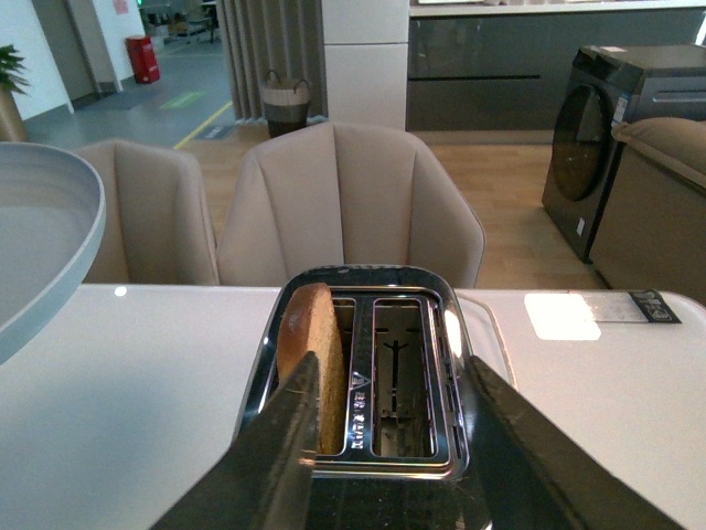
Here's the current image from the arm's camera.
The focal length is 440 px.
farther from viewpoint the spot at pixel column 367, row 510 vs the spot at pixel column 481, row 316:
The spot at pixel column 481, row 316.
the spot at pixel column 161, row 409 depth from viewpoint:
511 mm.
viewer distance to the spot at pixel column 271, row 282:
832 mm.
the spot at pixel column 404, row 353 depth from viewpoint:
385 mm.
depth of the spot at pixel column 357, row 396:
272 mm.
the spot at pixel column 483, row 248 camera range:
833 mm.
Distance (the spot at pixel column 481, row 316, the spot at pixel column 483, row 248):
242 mm.
